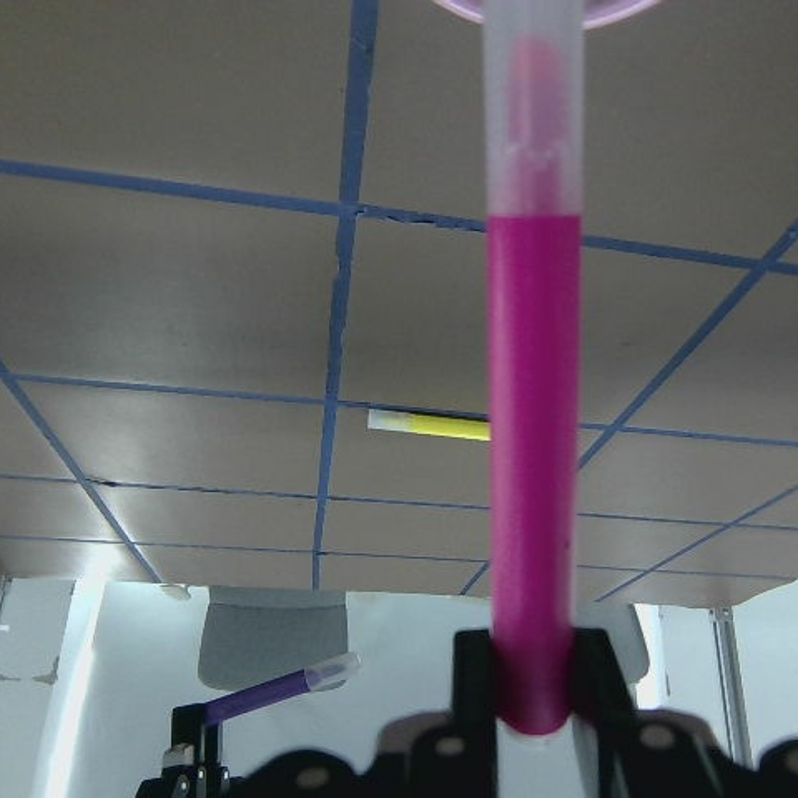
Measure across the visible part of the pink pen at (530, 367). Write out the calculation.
True size: about 1.4 cm
Endpoints: (489, 367), (577, 367)
Apparent size = 577 - 489 = 88 px
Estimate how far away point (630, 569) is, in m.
1.108
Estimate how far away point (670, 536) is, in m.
0.956
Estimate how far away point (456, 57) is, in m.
0.319
